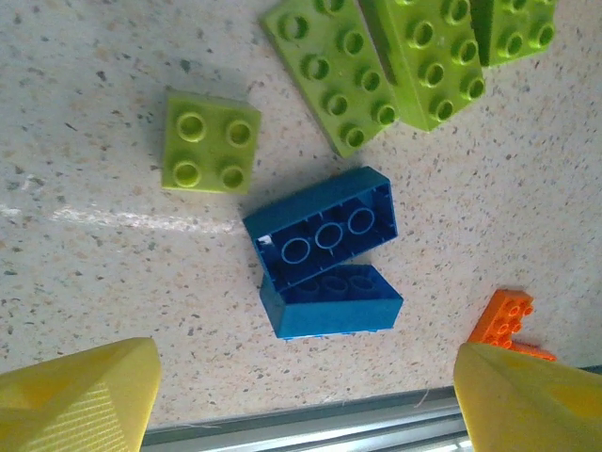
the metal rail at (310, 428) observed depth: 27 cm
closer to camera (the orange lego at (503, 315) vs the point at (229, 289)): the point at (229, 289)
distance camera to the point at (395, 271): 22 cm
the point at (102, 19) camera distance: 12 cm
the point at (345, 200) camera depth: 15 cm
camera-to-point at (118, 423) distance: 8 cm
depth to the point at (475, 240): 23 cm
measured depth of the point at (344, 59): 14 cm
